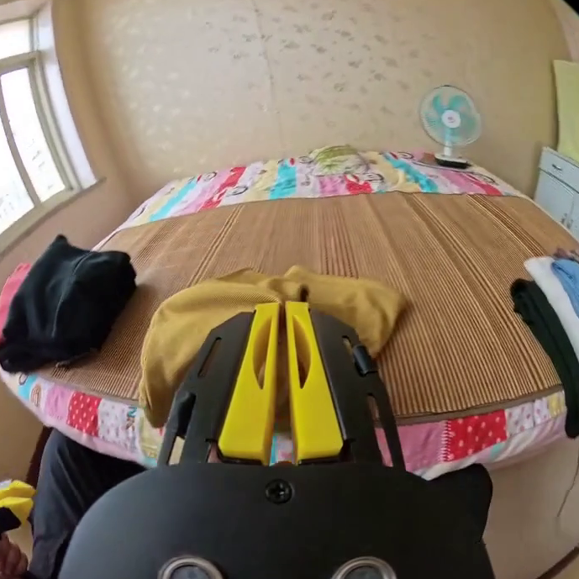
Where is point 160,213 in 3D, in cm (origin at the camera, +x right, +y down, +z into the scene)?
(-70.3, -43.4, 115.1)

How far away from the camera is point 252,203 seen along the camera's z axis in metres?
0.952

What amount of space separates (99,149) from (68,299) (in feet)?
6.147

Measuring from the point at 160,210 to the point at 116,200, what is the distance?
2.688 feet

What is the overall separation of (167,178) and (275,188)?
3.818 ft

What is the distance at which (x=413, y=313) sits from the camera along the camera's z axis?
40.7 cm

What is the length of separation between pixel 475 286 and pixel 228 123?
172.6cm

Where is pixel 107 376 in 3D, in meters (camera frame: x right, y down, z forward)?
(-0.385, 0.176, 0.382)

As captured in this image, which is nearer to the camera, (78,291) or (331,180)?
(78,291)

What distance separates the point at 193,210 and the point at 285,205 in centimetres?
47.6

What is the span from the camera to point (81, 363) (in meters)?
0.419

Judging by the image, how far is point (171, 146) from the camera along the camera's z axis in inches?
59.22

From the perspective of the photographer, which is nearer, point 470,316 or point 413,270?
point 470,316

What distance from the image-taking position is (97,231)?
135.3 centimetres

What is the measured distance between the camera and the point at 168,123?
138.9 cm

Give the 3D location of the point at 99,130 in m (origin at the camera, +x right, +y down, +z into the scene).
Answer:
(-1.553, -1.377, 1.314)

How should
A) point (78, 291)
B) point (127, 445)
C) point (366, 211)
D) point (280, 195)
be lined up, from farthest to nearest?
point (280, 195), point (366, 211), point (78, 291), point (127, 445)

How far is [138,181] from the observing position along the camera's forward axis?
5.487 ft

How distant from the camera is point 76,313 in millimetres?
378

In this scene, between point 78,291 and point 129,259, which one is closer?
point 78,291

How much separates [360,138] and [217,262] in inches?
55.94

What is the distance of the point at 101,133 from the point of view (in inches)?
52.53

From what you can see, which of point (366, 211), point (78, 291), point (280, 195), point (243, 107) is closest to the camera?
point (78, 291)
